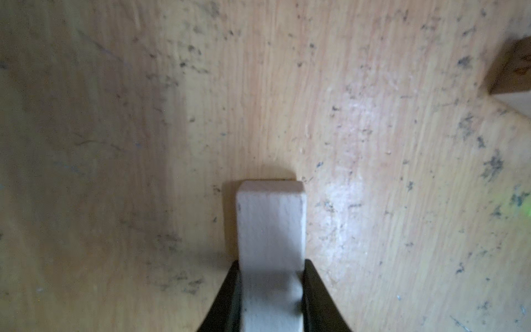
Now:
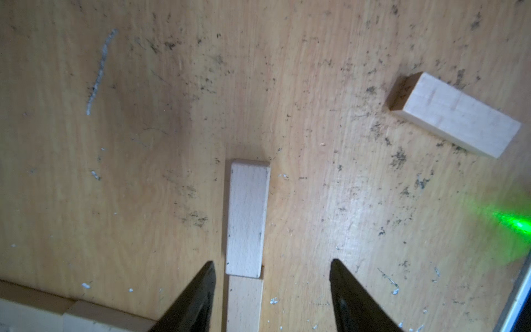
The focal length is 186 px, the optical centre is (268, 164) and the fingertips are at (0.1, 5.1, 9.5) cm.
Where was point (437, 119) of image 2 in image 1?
out of view
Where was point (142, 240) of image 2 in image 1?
[95, 324]
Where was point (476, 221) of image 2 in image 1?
out of view
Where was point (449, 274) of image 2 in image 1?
out of view
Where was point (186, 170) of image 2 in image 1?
[163, 209]
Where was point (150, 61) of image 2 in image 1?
[75, 11]
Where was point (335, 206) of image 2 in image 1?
[400, 242]
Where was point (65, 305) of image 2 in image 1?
out of view
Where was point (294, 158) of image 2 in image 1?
[343, 176]
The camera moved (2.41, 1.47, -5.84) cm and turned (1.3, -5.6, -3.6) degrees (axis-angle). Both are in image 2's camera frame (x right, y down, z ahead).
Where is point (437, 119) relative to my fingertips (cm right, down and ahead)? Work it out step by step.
In image 1: out of view, so can't triangulate
Depth ~ 12.2 cm
Right of the camera ~ 11.1 cm
Down from the camera ~ -2.8 cm
Offset = (right, down, depth) - fingertips = (11.1, -2.8, 12.2) - (0.1, 5.1, 9.5) = (11.0, -7.9, 2.7) cm
Would closing now pinch that exact spot? no
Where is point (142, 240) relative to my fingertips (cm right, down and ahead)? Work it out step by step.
In image 1: (95, 324)
Lens distortion: small
Without the rotation = (95, 324) rotated by (-1.3, 5.6, 3.6) degrees = (115, 308)
Shift in y = 308 - 240 = 68 px
Pixels from centre = 308 - 164 = 144 px
Depth = (focal length * move down - pixels from centre * move ahead) / shift = (186 * 1.47 - 144 * (-5.84)) / 68 = (273.42 - (-840.96)) / 68 = 1114.38 / 68 = 16.4 cm
Right of the camera ~ -11.1 cm
Down from the camera ~ 6.2 cm
Offset = (right, down, depth) - fingertips = (-11.1, 6.2, 16.4) - (0.1, 5.1, 9.5) = (-11.2, 1.1, 6.9) cm
Would closing now pinch that exact spot? no
